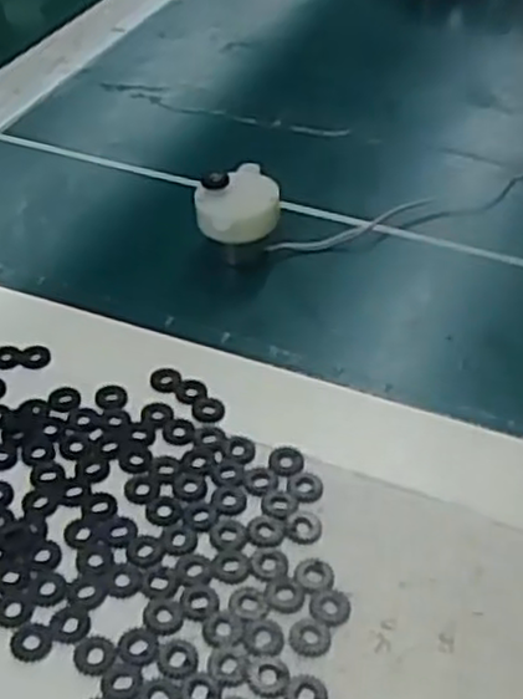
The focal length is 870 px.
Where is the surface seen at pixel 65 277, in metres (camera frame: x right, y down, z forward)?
(-0.077, -0.028, 0.337)

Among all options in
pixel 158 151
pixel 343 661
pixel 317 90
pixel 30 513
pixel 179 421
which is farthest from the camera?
pixel 317 90

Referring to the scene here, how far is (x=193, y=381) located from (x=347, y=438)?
55mm

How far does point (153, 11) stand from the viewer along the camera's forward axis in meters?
0.523

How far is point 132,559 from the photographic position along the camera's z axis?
0.784 ft

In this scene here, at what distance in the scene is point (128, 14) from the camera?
52.2 centimetres

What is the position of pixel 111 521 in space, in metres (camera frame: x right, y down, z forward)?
(-0.043, 0.050, 0.248)

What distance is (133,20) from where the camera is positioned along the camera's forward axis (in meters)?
0.517

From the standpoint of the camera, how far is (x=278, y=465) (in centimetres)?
26.5

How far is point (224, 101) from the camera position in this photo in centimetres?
43.9

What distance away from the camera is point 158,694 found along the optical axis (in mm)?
210

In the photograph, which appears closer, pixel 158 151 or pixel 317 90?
pixel 158 151

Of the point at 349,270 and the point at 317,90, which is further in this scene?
the point at 317,90

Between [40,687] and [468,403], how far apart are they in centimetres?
16.3

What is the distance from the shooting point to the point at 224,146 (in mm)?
410

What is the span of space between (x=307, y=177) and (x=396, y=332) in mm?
106

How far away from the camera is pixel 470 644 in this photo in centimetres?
22.4

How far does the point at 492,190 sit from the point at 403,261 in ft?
0.243

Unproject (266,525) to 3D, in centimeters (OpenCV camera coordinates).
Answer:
(0.1, 5.0, 24.9)

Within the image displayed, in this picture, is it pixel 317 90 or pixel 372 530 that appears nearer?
pixel 372 530

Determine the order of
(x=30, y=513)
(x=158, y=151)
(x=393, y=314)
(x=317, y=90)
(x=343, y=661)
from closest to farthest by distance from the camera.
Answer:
1. (x=343, y=661)
2. (x=30, y=513)
3. (x=393, y=314)
4. (x=158, y=151)
5. (x=317, y=90)

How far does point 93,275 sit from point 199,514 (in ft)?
0.415

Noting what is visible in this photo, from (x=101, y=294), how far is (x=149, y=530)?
0.112m
